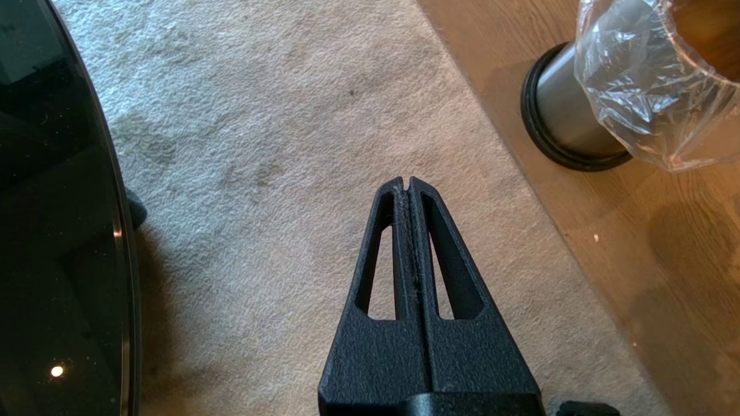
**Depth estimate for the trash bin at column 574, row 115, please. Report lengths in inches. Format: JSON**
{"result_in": 24.9}

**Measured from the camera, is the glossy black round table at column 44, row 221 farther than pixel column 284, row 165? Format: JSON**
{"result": false}

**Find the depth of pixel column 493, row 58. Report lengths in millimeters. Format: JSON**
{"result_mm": 745}

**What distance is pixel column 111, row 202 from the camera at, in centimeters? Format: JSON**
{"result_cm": 24.7}

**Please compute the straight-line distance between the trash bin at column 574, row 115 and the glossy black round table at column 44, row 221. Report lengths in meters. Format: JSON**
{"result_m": 0.655}

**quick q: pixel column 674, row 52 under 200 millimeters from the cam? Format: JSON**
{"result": false}

